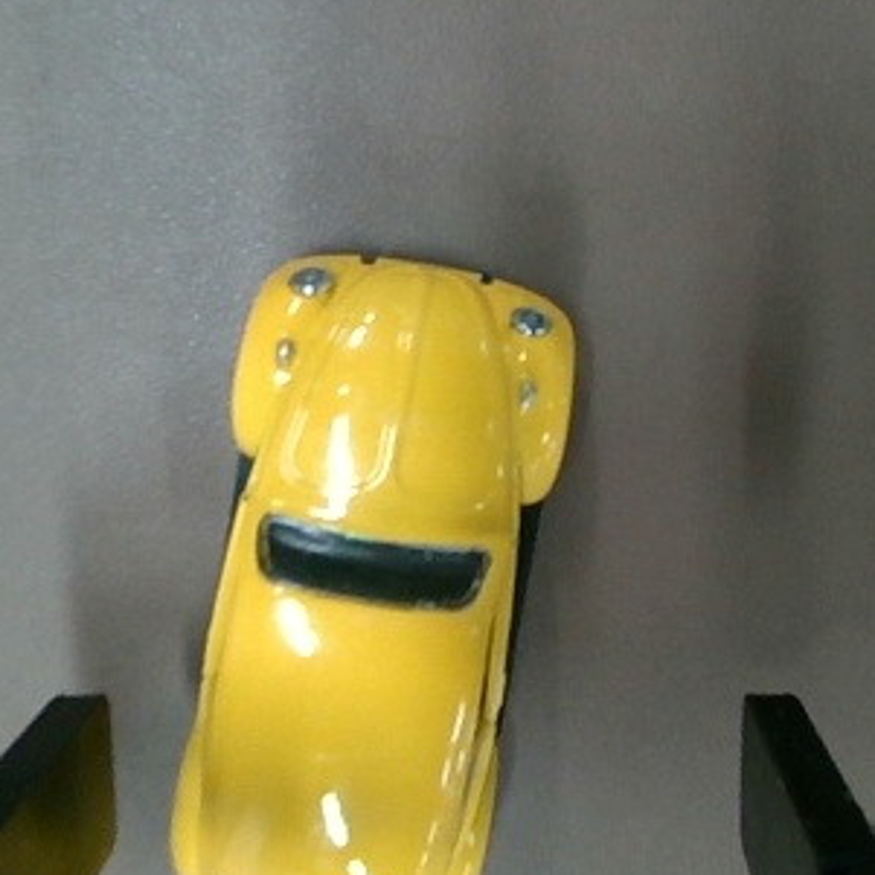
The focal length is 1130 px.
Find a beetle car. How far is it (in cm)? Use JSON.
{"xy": [379, 579], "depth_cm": 14.3}
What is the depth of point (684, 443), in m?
0.173
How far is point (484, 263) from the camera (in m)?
0.170
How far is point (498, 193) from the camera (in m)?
0.169
